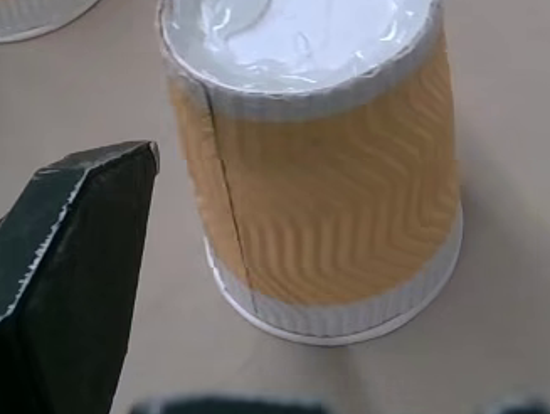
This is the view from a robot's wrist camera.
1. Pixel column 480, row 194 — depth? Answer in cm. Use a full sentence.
In camera coordinates, pixel column 480, row 194 has a depth of 19.0 cm.
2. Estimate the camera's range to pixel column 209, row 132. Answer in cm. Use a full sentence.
The z-distance from the camera to pixel column 209, row 132 is 12.8 cm.
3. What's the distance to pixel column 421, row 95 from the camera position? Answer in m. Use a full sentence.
In camera coordinates, pixel column 421, row 95 has a depth of 0.126 m.
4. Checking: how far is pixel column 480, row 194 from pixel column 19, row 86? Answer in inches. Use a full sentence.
distance from pixel column 480, row 194 to pixel column 19, row 86 is roughly 6.5 in
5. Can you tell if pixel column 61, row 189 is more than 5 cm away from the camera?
yes
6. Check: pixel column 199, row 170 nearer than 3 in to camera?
no
